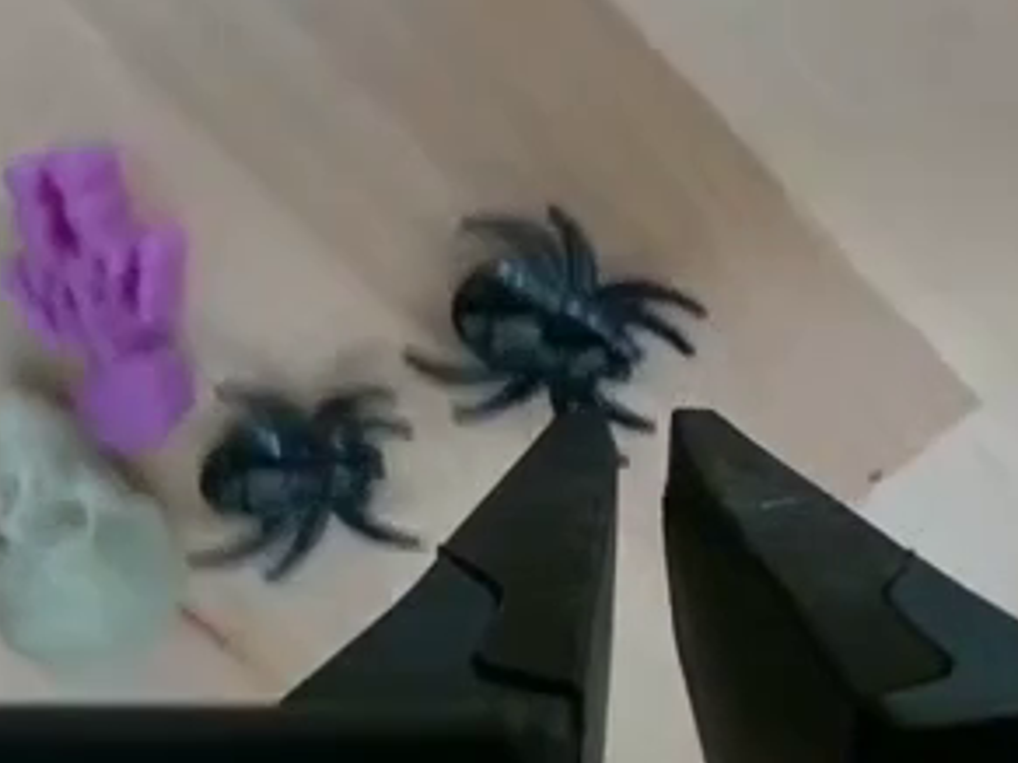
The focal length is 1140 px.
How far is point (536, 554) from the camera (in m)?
0.075
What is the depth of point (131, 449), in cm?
13.2
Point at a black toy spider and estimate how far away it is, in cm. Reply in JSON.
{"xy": [292, 463], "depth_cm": 13.9}
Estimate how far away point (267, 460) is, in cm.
13.9
